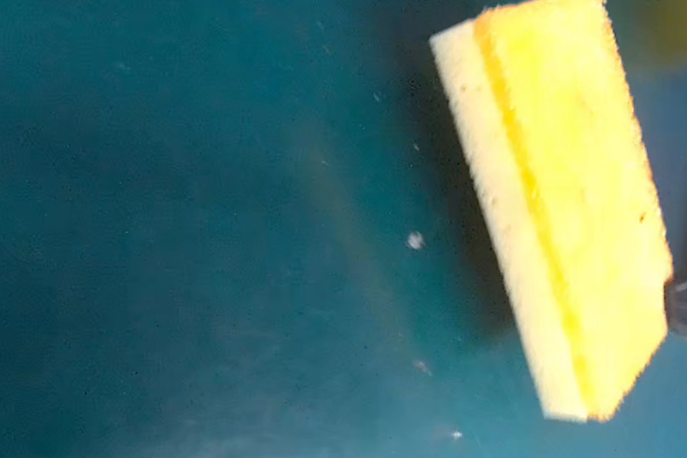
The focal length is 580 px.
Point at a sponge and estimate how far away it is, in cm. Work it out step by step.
Pixel: (530, 62)
Edges: (511, 6), (629, 389)
Size in pixels = √((629 - 511)² + (389 - 6)²) = 401 px
Actual size ≈ 11.5 cm
Distance from the camera = focal length · actual size / size in pixels = 580 · 11.5 / 401 = 16.6 cm
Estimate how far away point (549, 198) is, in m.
0.171
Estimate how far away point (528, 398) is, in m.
0.218
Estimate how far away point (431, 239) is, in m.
0.202
